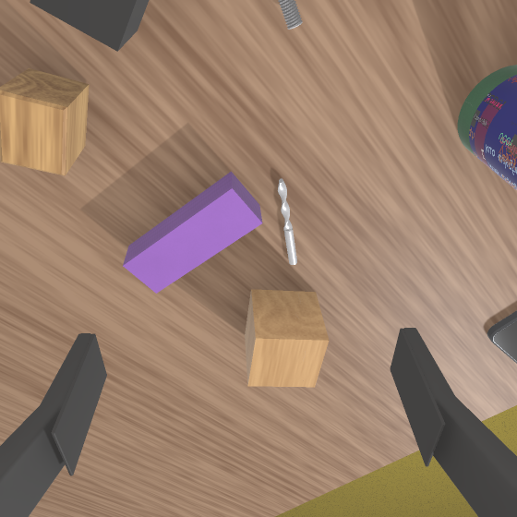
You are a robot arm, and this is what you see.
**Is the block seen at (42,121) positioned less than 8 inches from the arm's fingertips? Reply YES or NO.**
YES.

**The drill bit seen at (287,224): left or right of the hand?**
Hmm, right.

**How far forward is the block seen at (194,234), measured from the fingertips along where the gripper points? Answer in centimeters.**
11.5 centimeters in the pointing direction.

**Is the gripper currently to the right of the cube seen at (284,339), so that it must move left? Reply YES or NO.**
NO.

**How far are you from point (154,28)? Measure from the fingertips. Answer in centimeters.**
Around 16.7 centimeters to point (154,28).

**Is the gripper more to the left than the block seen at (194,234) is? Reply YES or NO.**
NO.

